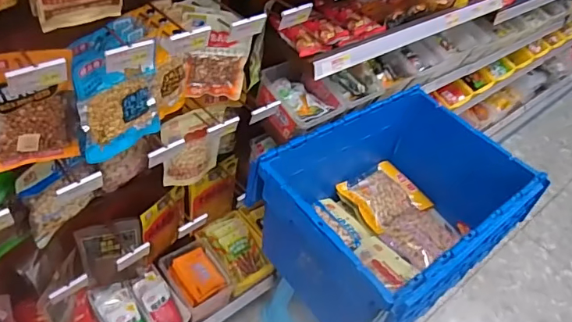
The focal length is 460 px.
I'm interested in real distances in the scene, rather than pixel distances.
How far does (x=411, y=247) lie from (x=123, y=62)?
84.3cm

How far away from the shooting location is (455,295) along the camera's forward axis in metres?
1.689

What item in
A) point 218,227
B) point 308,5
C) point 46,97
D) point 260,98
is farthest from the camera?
point 218,227

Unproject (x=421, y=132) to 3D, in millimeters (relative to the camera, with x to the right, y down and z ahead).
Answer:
(375, -85, 1314)

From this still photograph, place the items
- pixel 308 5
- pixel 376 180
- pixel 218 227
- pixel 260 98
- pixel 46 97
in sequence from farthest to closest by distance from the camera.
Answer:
pixel 218 227 > pixel 376 180 > pixel 260 98 > pixel 308 5 > pixel 46 97

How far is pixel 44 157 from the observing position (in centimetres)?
83.9

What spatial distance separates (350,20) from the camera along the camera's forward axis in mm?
1070

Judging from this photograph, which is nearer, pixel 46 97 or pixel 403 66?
pixel 46 97

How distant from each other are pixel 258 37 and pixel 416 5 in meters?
0.481

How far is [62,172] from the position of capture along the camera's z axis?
0.929 meters

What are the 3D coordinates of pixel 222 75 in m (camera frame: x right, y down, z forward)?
(-0.139, -0.186, 0.980)

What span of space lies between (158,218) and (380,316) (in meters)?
0.639

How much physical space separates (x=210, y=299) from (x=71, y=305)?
0.387 m

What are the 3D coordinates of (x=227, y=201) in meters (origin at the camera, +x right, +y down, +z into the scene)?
(-0.184, 0.119, 1.458)

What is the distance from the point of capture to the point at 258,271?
146.1 centimetres

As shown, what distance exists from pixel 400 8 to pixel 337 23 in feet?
0.721

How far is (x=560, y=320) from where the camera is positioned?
5.629 feet

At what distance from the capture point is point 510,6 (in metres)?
1.535

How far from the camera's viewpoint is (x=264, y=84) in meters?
1.147

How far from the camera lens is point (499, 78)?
1881 mm

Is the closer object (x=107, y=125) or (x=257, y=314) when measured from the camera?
(x=107, y=125)

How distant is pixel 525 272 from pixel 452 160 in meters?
0.805

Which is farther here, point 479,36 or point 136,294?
point 479,36
